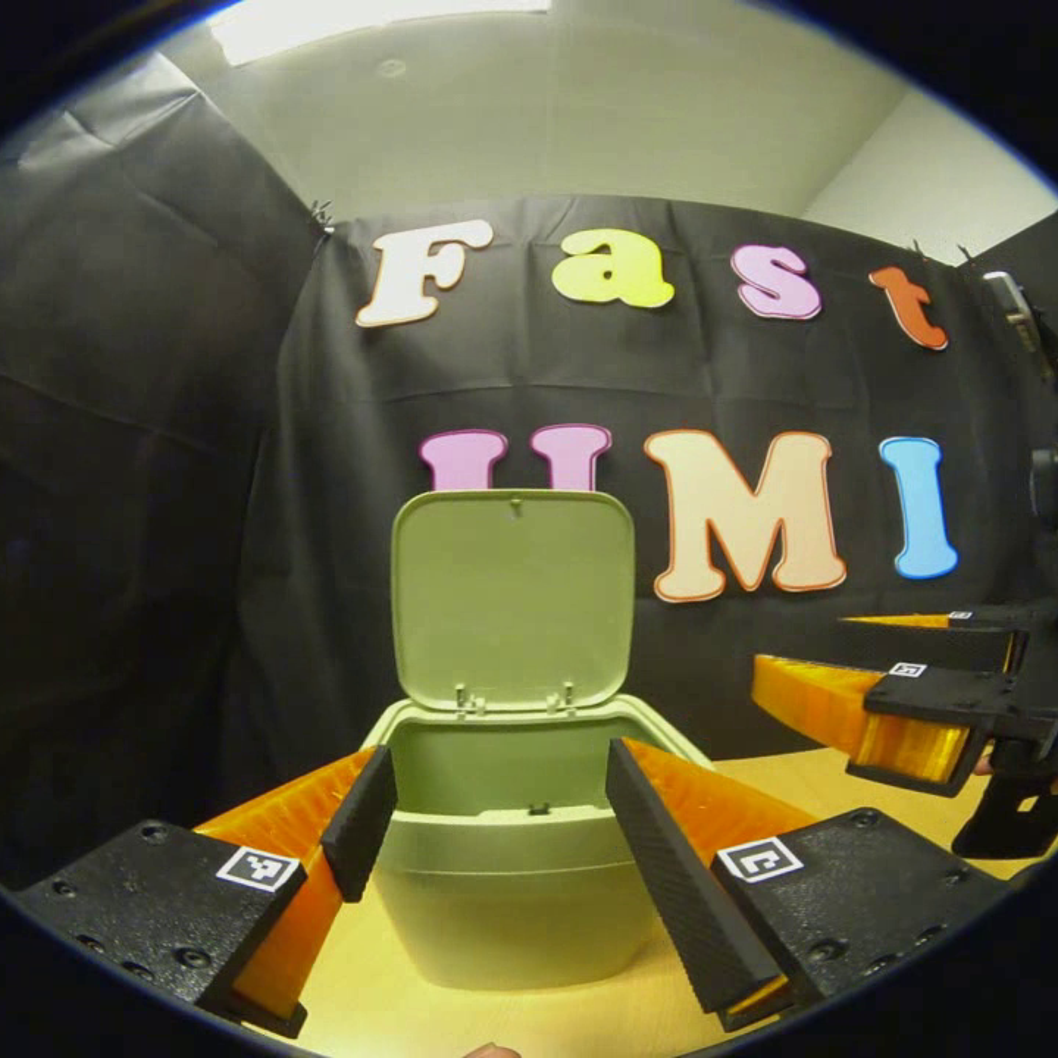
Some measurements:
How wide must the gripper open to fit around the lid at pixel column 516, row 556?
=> Just about 19.2 centimeters.
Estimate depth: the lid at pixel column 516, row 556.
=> Estimated at 36.3 centimeters.
